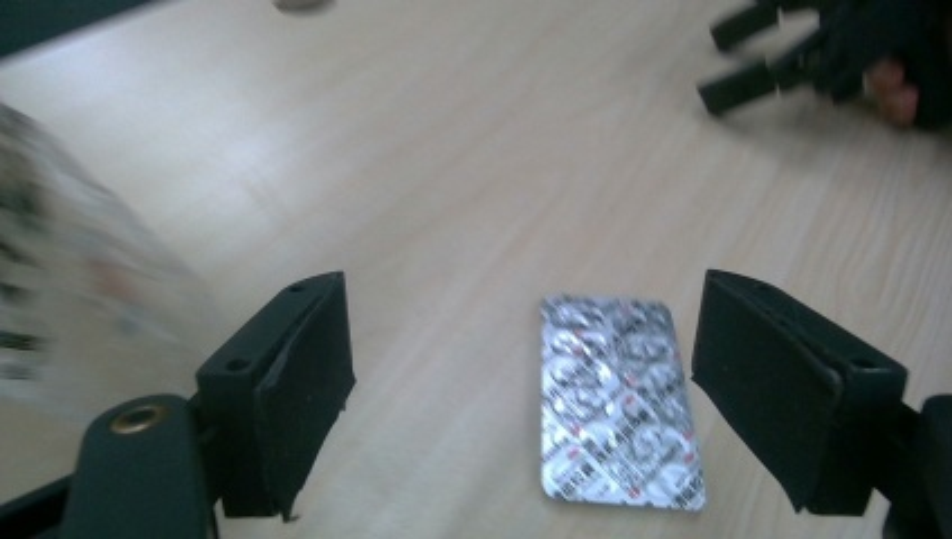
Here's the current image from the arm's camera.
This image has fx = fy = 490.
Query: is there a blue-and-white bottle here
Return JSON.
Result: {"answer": false}
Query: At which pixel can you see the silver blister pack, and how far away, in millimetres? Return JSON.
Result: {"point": [616, 394], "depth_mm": 195}
